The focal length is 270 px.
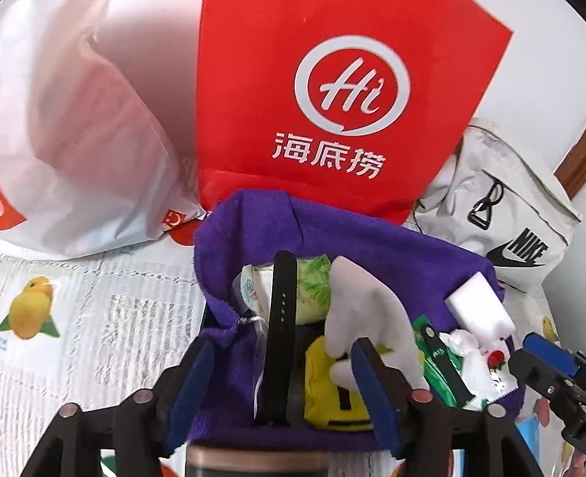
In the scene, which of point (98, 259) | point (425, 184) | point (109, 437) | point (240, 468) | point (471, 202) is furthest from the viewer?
point (471, 202)

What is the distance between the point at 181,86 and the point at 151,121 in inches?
3.98

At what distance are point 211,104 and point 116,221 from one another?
119mm

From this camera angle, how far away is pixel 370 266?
0.28 meters

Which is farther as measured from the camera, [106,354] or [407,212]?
[407,212]

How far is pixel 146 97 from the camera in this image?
9.94 inches

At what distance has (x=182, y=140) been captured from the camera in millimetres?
291

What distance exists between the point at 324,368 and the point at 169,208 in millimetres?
202

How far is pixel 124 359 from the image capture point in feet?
0.55

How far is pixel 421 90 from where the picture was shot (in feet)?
0.56

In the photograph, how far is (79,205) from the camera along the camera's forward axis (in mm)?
146

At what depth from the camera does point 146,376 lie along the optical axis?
165 millimetres

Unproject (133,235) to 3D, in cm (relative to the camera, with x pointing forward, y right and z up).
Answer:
(20.9, -13.8, 0.6)

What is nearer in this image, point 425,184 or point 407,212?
point 425,184

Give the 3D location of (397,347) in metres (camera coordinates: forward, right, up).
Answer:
(0.129, 0.056, -0.056)

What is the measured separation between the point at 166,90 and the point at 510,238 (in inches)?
17.79

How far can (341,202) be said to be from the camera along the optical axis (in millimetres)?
268

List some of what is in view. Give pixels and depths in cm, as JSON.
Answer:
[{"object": "green tissue pack", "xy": [313, 288], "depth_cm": 21.4}, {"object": "yellow pouch", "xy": [327, 390], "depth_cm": 16.4}, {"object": "red paper bag", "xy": [331, 96], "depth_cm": 18.2}, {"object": "fruit-print cloth", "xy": [65, 342], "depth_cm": 15.6}, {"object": "white sponge", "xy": [479, 308], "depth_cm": 23.3}, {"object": "white glove", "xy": [366, 310], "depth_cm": 14.0}]
